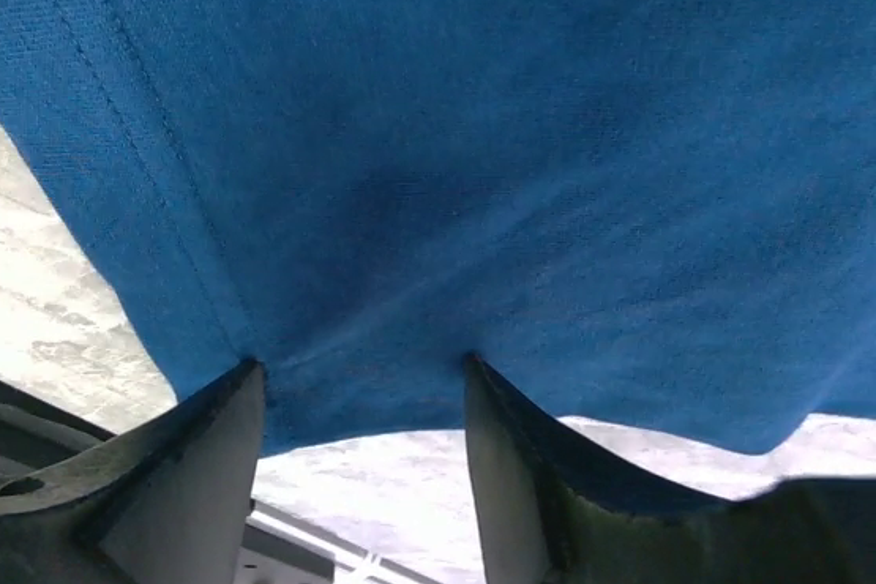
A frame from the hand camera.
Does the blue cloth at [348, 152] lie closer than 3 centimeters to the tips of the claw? no
